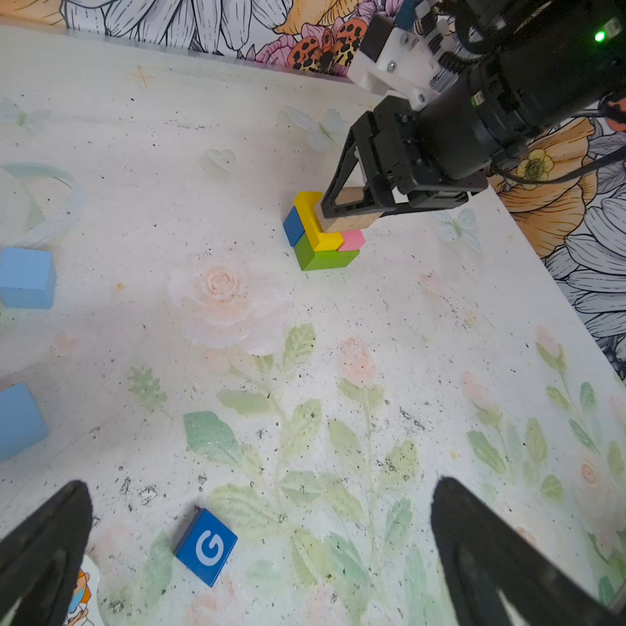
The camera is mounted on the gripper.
1. the dark blue block at <205, 546>, width
3.2 centimetres
2. What's the depth to the dark blue block at <205, 546>?
22.5 centimetres
3. Do you think the blue cube at <7, 420> or the green brick at <326, 259> is closer to the camera?
The blue cube
